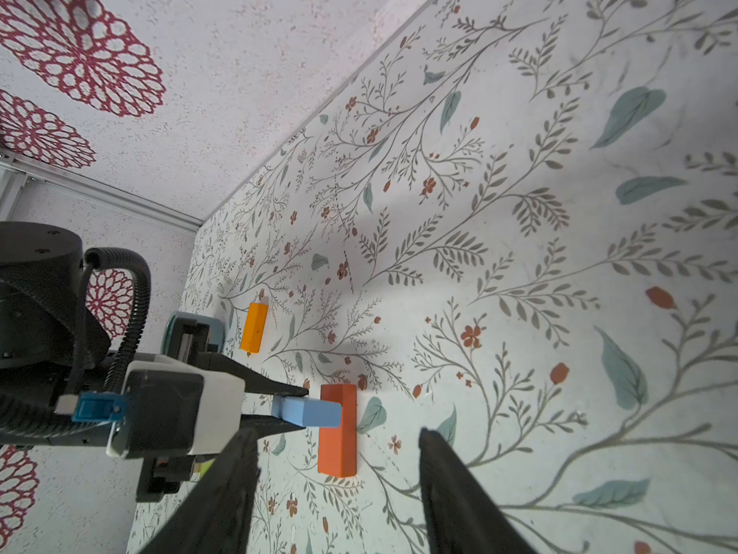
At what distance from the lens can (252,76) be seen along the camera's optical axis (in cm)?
43.6

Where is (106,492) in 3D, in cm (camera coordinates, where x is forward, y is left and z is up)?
(64.0, 56.7, -43.4)

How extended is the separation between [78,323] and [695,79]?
0.327m

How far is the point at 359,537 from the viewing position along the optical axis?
0.224 m

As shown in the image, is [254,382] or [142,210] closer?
[254,382]

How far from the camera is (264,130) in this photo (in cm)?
52.9

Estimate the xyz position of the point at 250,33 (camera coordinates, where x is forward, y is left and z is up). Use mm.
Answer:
(380, 152, 290)

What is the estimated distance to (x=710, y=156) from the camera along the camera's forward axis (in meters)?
0.146

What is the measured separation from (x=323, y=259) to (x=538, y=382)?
22.3cm

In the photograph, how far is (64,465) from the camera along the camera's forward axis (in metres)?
0.597

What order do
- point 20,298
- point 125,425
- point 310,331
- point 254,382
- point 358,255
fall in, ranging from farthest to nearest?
point 310,331, point 358,255, point 254,382, point 20,298, point 125,425

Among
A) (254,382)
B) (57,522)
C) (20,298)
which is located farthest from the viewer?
(57,522)

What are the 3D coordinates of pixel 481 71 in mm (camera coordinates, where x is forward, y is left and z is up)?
(242, -83, 144)

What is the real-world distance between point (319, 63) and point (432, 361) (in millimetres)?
398

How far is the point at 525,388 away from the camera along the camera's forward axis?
174 millimetres

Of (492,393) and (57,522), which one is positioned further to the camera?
(57,522)

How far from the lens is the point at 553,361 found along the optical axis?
0.168 m

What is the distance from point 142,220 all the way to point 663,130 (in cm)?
94.6

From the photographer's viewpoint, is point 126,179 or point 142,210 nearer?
point 126,179

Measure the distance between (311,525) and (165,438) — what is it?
0.624ft

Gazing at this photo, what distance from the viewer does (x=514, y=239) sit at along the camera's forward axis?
196 mm

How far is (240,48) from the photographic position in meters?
0.397

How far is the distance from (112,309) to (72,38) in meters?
0.529
